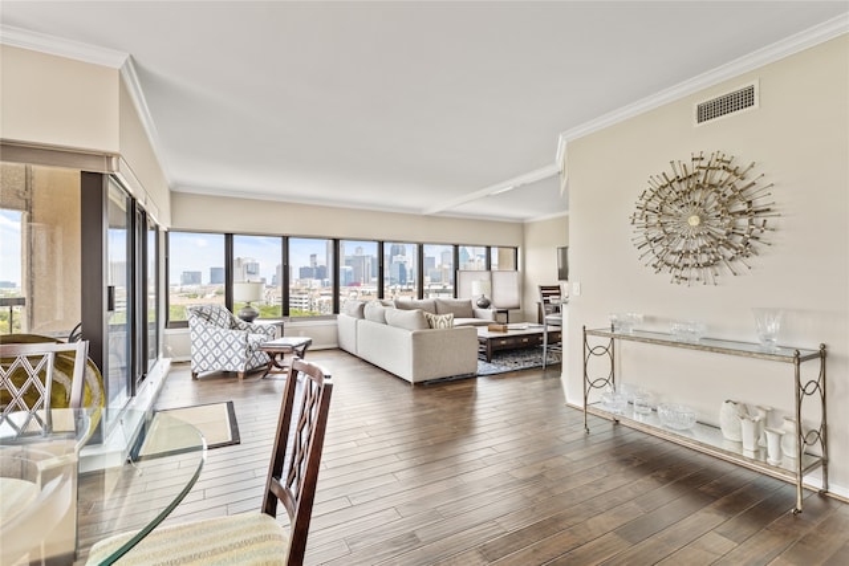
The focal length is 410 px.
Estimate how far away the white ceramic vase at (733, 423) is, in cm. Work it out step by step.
Opposite edges: (733, 400), (728, 440)
True size ≈ 25.4 cm
Size in pixels = sqrt((733 - 728)^2 + (440 - 400)^2) = 40 px
Depth = focal length * true size / size in pixels = 410 * 25.4 / 40 = 260.4 cm
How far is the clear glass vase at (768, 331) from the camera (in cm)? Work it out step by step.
Opposite edges: (768, 308), (768, 349)
True size ≈ 24.6 cm
Size in pixels = 349 - 308 = 41 px
Depth = focal length * true size / size in pixels = 410 * 24.6 / 41 = 246.0 cm
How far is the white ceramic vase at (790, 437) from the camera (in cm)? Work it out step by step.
Opposite edges: (788, 417), (789, 458)
True size ≈ 23.9 cm
Size in pixels = sqrt((789 - 788)^2 + (458 - 417)^2) = 41 px
Depth = focal length * true size / size in pixels = 410 * 23.9 / 41 = 239.0 cm
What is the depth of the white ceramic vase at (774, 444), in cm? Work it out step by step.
Opposite edges: (773, 428), (773, 465)
True size ≈ 20.9 cm
Size in pixels = 465 - 428 = 37 px
Depth = focal length * true size / size in pixels = 410 * 20.9 / 37 = 231.6 cm
